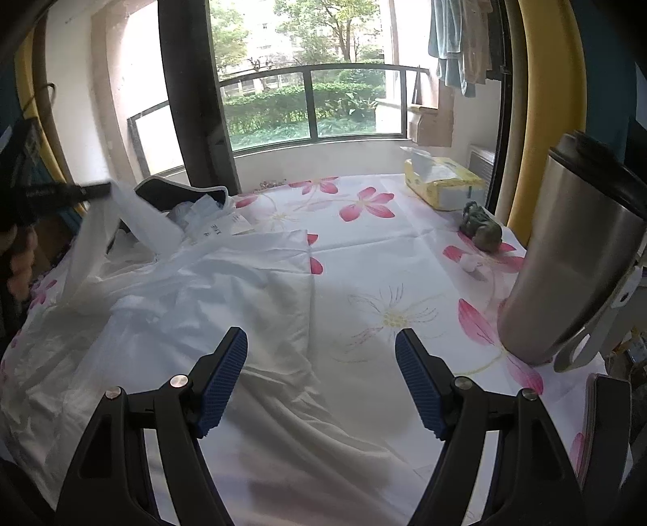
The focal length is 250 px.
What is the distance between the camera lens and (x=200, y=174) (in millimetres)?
483

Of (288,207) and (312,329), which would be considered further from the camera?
(288,207)

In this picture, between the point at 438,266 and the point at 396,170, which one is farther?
the point at 396,170

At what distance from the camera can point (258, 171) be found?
5.693ft

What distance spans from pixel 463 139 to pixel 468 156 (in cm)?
16.2

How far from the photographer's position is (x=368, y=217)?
1.095ft

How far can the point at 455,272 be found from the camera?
228 millimetres

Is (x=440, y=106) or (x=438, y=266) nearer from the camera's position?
(x=438, y=266)

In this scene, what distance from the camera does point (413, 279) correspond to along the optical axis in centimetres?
23.2

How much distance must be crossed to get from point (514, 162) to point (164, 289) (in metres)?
0.703

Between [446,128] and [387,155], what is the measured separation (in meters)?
0.549

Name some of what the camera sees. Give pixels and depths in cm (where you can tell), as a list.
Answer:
- large white garment [226,291]: 24.2 cm
- flowered tablecloth [388,251]: 27.0 cm
- steel flask [574,259]
- yellow tissue pack [445,182]: 29.6 cm

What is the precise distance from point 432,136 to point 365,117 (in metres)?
0.542

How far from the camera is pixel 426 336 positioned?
0.600 feet

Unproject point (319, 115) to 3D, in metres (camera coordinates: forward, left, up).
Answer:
(1.633, 0.016, 1.162)

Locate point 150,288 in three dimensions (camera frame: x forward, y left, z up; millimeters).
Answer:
(269, 223, -26)

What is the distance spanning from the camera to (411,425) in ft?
0.433

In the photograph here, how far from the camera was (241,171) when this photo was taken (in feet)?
5.632
